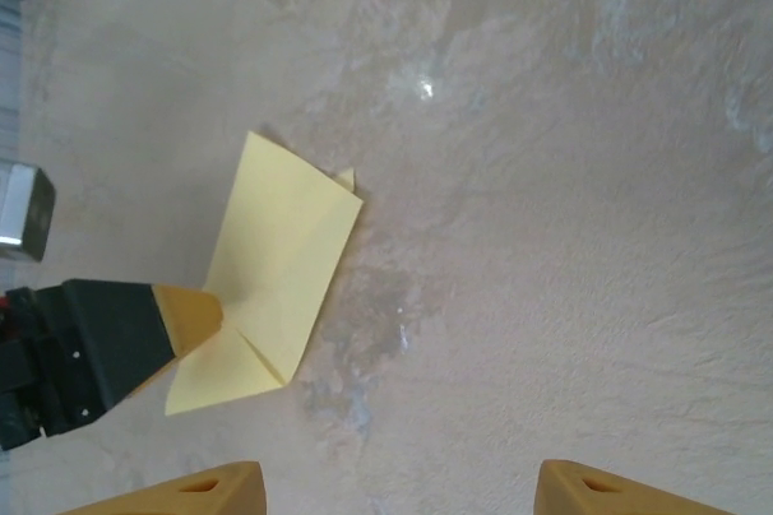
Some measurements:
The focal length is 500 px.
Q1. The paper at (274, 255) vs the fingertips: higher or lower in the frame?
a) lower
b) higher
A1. b

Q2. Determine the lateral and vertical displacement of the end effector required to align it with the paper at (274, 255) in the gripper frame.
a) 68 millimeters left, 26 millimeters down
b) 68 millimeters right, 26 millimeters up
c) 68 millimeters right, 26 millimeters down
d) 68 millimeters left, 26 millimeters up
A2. a

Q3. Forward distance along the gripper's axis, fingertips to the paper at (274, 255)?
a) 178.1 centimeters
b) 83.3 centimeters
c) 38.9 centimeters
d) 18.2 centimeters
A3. d

